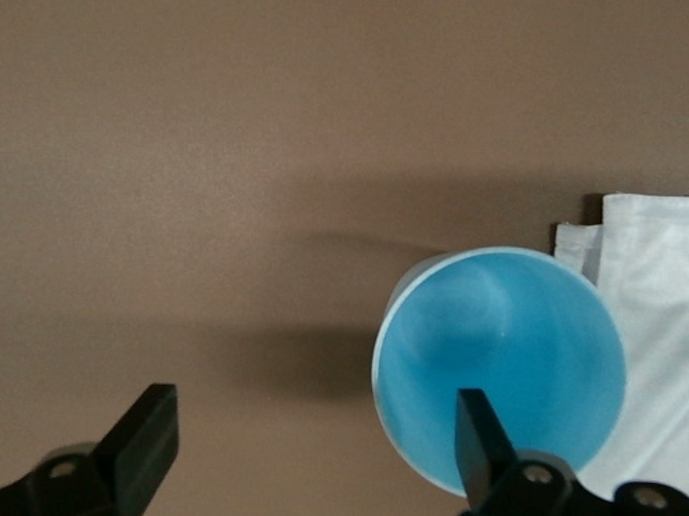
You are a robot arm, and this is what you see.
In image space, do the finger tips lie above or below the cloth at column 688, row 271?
In the photo, the finger tips are below the cloth at column 688, row 271.
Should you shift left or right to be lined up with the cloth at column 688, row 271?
Right.
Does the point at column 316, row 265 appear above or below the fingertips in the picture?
In the picture, the point at column 316, row 265 is above the fingertips.
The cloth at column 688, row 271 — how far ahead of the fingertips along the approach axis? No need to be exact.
Around 7cm to go.
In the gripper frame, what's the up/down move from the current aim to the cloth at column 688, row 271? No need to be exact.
3cm up.
